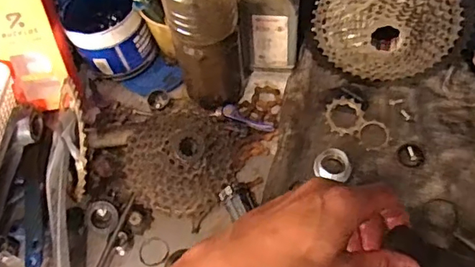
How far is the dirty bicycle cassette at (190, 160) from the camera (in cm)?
59.8
